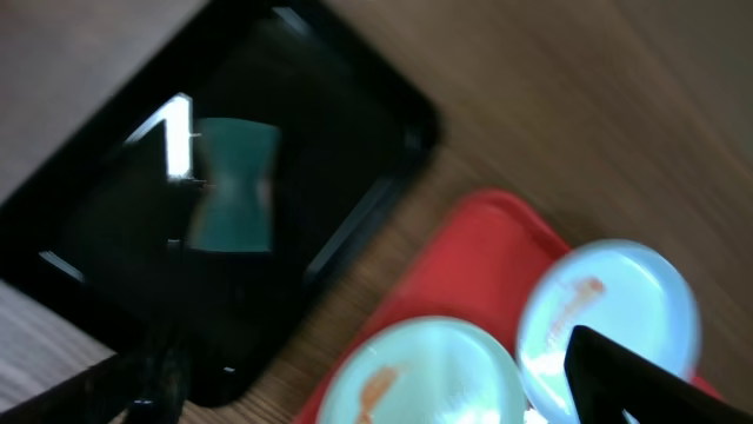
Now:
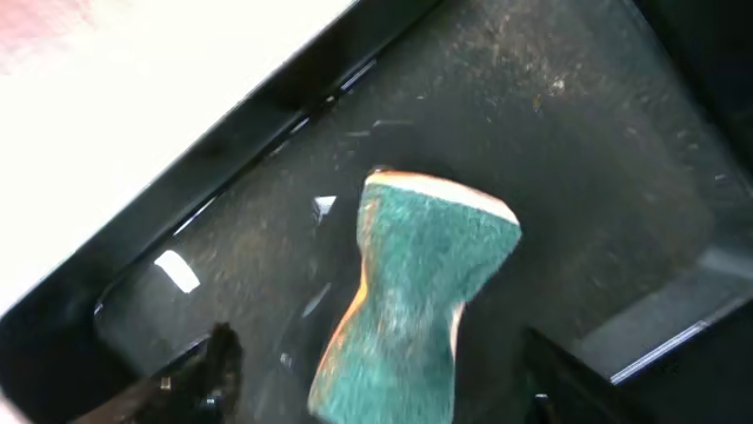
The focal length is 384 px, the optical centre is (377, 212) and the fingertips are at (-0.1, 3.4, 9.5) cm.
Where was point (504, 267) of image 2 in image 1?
[278, 151]
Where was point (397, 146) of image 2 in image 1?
[214, 109]
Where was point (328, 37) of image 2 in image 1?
[162, 53]
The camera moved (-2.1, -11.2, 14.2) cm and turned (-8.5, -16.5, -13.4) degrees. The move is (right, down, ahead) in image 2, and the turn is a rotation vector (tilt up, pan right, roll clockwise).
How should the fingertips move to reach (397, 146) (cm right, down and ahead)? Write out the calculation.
Match in image 1: (214, 109)
Lens distortion: small
Without the rotation = (214, 109) rotated by (8.5, 16.5, 13.4) degrees = (361, 32)
Parallax in y = 32 - 146 = -114 px
Pixels from centre = 32 - 212 = -180 px
Depth = (focal length · move down - pixels from centre · move ahead) / parallax = (384 · (-11.2) - (-180) · 14.2) / (-114) = (-4300.8 - (-2556)) / (-114) = -1744.8 / (-114) = 15.3 cm
Right of the camera = (x - centre x) · depth / focal length = (397 - 377) · 15.3 / 384 = 0.8 cm
Down from the camera = (y - centre y) · depth / focal length = (146 - 212) · 15.3 / 384 = -2.6 cm
Offset = (right, down, depth) - fingertips = (0.8, -2.6, 15.3) - (-0.1, 3.4, 9.5) = (0.9, -6.0, 5.8) cm
Would closing now pinch that exact spot? no
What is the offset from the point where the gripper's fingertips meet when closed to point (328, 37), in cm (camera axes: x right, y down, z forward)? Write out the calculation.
Match in image 1: (162, 53)
Lens distortion: small
Without the rotation = (162, 53) rotated by (8.5, 16.5, 13.4) degrees = (325, -32)
Parallax in y = -32 - 37 = -69 px
Pixels from centre = -32 - 212 = -244 px
Depth = (focal length · move down - pixels from centre · move ahead) / parallax = (384 · (-11.2) - (-244) · 14.2) / (-69) = (-4300.8 - (-3464.8)) / (-69) = -836 / (-69) = 12.1 cm
Right of the camera = (x - centre x) · depth / focal length = (328 - 377) · 12.1 / 384 = -1.5 cm
Down from the camera = (y - centre y) · depth / focal length = (37 - 212) · 12.1 / 384 = -5.5 cm
Offset = (right, down, depth) - fingertips = (-1.5, -5.5, 12.1) - (-0.1, 3.4, 9.5) = (-1.4, -8.9, 2.6) cm
Would closing now pinch that exact spot? no
